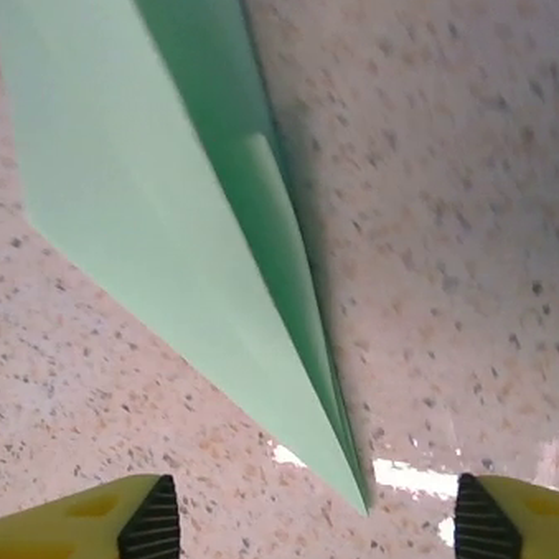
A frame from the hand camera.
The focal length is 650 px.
Camera frame vertical offset sign from the gripper's centerline for the paper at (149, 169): up
L/R of the paper w.r.t. gripper: left
